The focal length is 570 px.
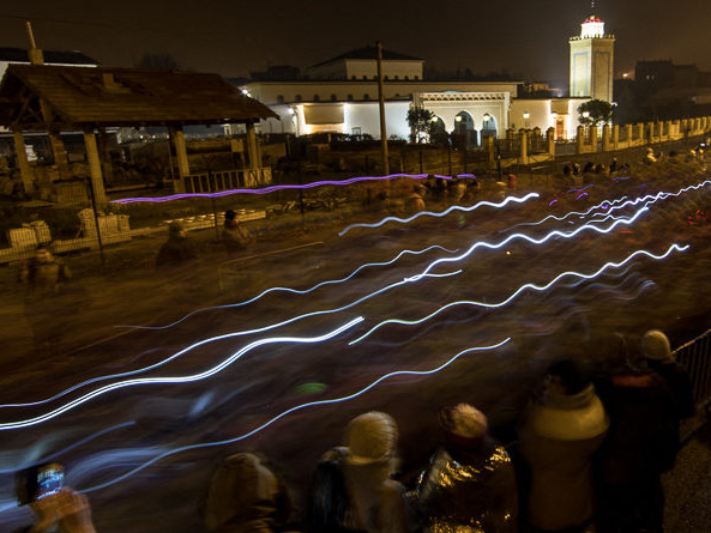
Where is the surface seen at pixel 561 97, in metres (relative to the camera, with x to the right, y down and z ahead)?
(23.82, -19.46, 64.36)

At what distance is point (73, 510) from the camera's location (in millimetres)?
2821

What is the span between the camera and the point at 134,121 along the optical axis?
1995cm

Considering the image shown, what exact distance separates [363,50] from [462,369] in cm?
6641

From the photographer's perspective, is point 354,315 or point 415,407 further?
point 354,315

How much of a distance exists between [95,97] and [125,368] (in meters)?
16.0

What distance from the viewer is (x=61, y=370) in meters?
7.22

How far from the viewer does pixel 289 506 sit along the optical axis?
2.80m

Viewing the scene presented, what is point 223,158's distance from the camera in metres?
29.7

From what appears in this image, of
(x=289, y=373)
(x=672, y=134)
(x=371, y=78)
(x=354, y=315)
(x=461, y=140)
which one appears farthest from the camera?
(x=371, y=78)

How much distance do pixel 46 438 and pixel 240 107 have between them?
19405 mm

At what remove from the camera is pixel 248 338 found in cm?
779

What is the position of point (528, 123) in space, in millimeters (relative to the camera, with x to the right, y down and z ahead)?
(19011, -15647, 61444)

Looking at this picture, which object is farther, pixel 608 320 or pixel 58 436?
pixel 608 320

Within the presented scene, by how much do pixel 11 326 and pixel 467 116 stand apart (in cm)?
5200

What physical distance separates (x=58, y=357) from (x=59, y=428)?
2025 millimetres

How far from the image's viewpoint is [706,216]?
1537 cm

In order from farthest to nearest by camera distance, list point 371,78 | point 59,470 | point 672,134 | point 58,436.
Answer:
1. point 371,78
2. point 672,134
3. point 58,436
4. point 59,470

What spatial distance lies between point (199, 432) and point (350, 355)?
2268 millimetres

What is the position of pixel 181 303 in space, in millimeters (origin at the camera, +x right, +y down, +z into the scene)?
(-2871, 617, 9509)

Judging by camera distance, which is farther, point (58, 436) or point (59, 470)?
point (58, 436)

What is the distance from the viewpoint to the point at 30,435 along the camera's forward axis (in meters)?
5.77

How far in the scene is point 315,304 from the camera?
9.22 m
